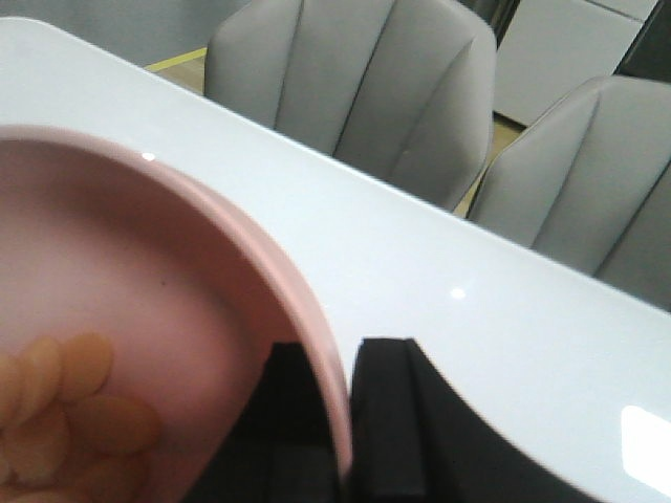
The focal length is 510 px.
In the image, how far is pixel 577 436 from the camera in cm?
42.7

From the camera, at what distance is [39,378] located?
0.152 m

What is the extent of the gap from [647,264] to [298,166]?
0.599 metres

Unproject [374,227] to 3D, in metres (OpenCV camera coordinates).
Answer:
(0.047, -0.013, 0.571)

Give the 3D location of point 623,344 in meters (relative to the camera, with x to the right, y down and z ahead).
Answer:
(0.299, 0.108, 0.535)

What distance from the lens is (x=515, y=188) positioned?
0.794 m

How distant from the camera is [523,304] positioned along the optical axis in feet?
1.776

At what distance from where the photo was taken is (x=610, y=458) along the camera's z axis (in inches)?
16.47

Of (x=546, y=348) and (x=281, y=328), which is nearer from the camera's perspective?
(x=281, y=328)

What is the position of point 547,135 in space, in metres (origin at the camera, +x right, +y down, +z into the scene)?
(0.325, -0.157, 0.785)

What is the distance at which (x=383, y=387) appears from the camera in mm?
95

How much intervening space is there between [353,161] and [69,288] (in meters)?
0.831

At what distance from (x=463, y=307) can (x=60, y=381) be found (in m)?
0.414

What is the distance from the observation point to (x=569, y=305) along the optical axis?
0.561m

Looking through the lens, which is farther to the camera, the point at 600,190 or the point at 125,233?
the point at 600,190

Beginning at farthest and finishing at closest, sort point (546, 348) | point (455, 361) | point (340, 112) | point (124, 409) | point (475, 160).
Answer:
point (340, 112), point (475, 160), point (546, 348), point (455, 361), point (124, 409)

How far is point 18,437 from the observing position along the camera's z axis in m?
0.148

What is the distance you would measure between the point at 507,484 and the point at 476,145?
2.482 feet

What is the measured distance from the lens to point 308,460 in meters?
0.084

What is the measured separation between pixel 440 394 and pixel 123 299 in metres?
0.105

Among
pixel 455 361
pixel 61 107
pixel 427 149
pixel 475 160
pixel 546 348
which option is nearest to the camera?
pixel 455 361

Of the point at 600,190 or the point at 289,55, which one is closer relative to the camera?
the point at 600,190

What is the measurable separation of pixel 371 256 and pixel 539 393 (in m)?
0.199
